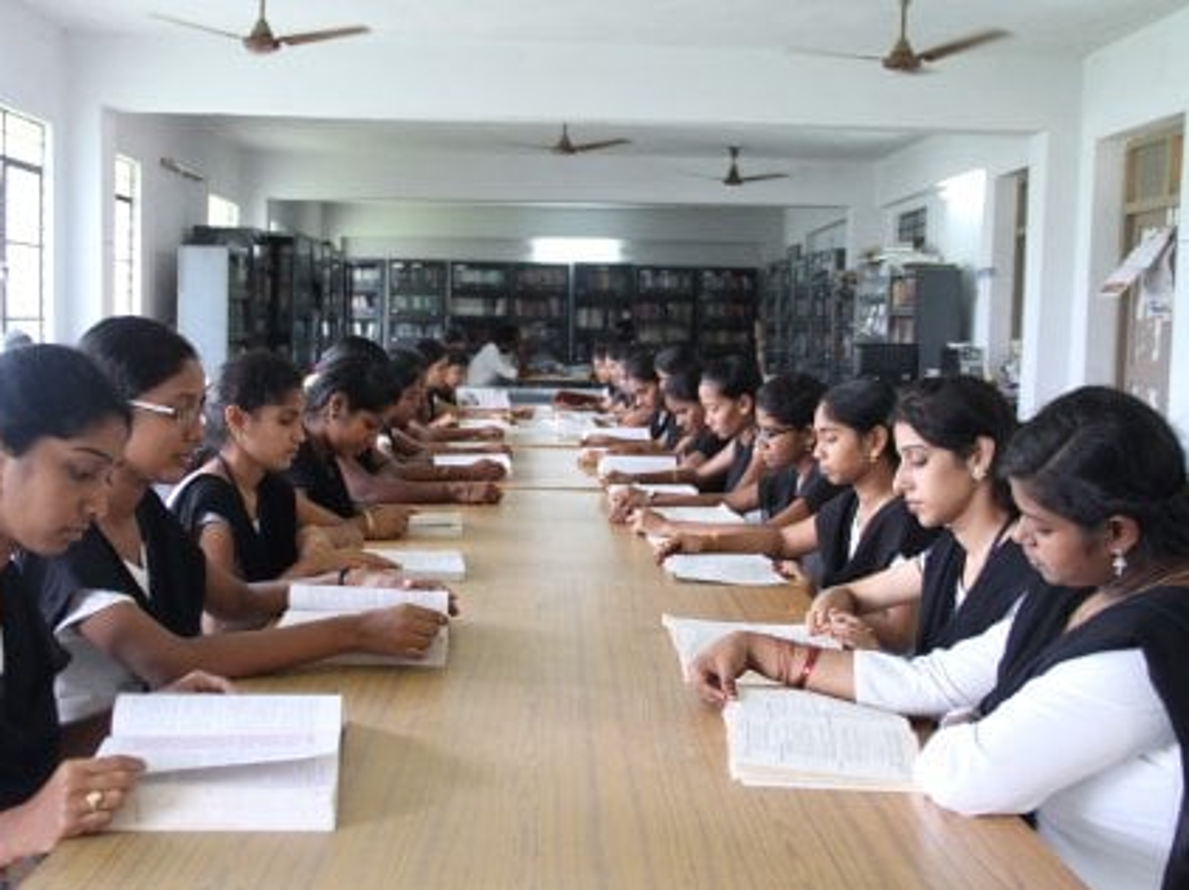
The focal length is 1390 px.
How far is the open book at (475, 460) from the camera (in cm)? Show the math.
Edge pixels: (432, 455), (512, 465)
True size: about 32.1 cm
Apparent size = sqrt((512 - 432)^2 + (465 - 455)^2) = 81 px
Depth = focal length * true size / apparent size = 1390 * 32.1 / 81 = 550.9 cm
